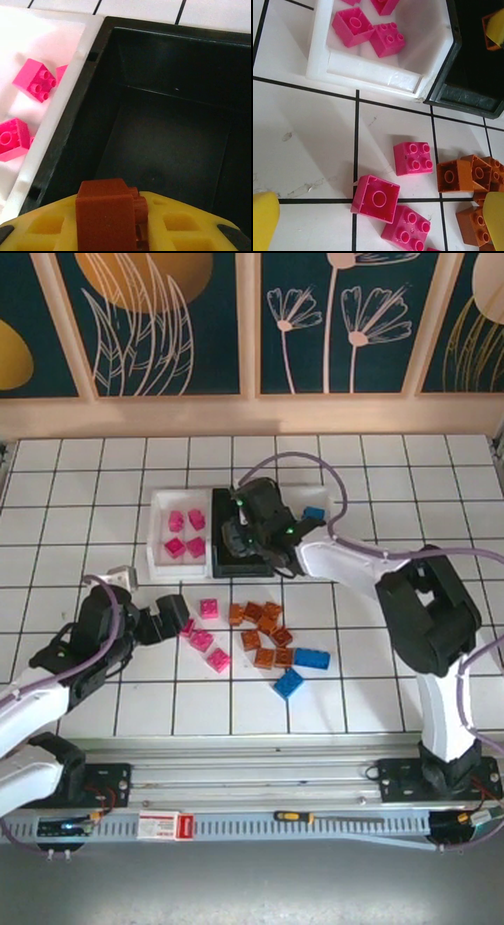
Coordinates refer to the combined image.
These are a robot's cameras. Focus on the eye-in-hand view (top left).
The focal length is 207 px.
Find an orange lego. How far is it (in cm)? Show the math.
Position in the image: (106, 214)
Endpoints: (76, 216), (147, 214)
Apparent size = sqrt((147 - 76)^2 + (216 - 214)^2) = 71 px
Real size: about 2.4 cm
Depth = focal length * real size / apparent size = 207 * 2.4 / 71 = 7.0 cm
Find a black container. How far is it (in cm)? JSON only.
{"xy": [171, 141], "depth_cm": 18.1}
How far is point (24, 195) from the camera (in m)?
0.114
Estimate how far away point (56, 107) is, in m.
0.128
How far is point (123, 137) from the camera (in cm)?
19.0
